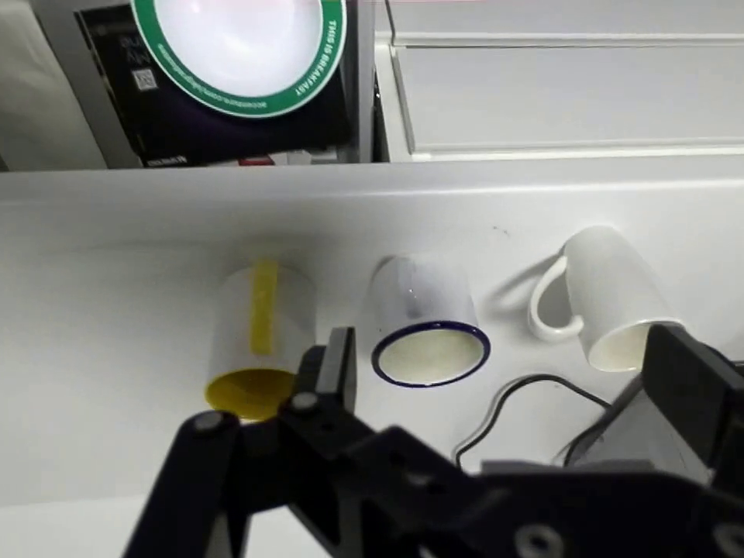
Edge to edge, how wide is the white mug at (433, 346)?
The white mug at (433, 346) is approximately 7.5 centimeters in width.
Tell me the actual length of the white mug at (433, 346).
The estimated length of the white mug at (433, 346) is 10.7 centimeters.
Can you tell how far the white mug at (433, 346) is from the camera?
The z-distance from the camera to the white mug at (433, 346) is 41.4 centimeters.
